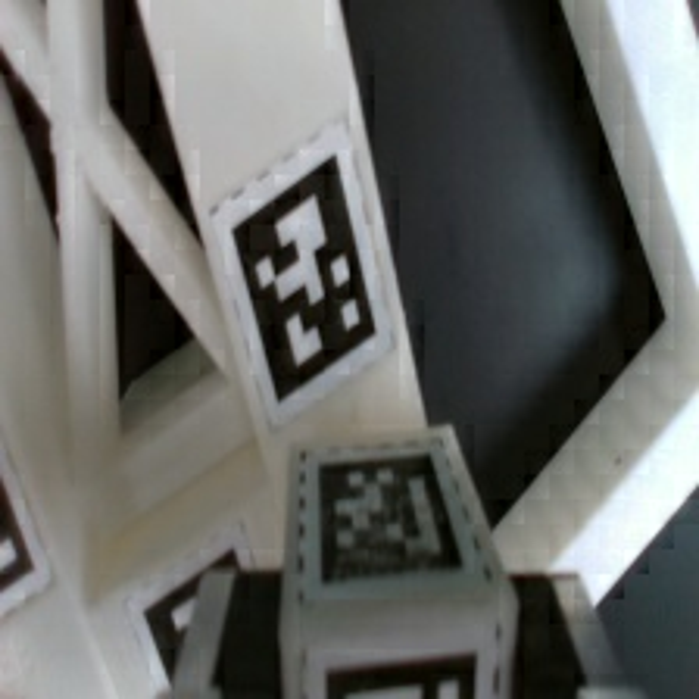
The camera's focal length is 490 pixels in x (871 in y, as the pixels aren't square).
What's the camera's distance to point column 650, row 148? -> 157 millimeters.
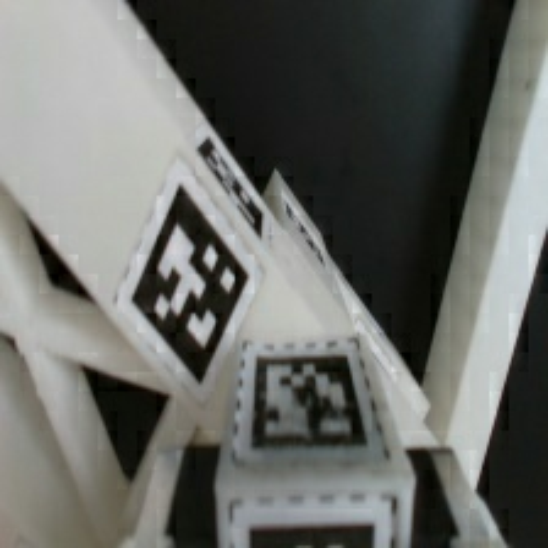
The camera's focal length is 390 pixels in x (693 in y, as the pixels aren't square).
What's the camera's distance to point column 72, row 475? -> 118 millimeters.
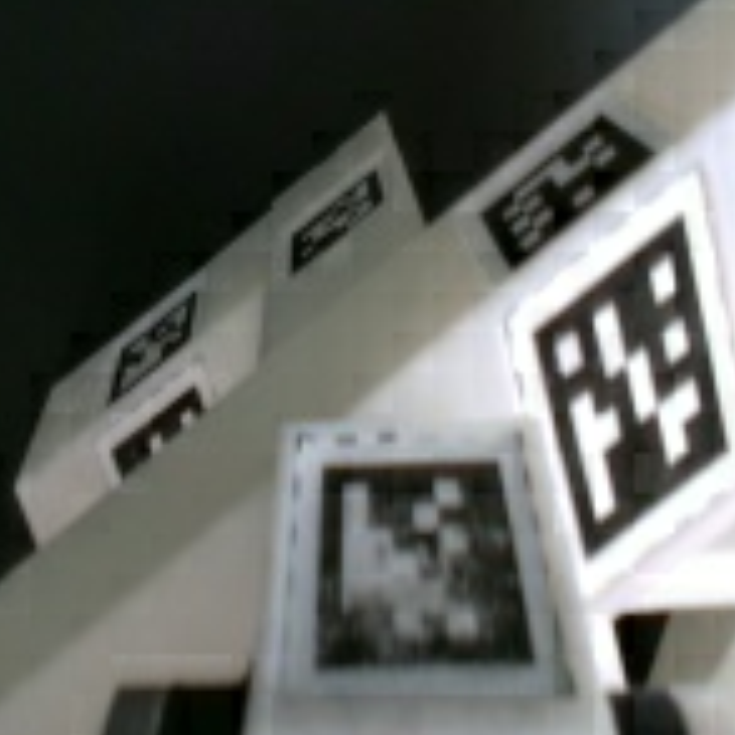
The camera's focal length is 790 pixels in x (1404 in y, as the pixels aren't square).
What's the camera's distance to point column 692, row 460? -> 109 millimeters.
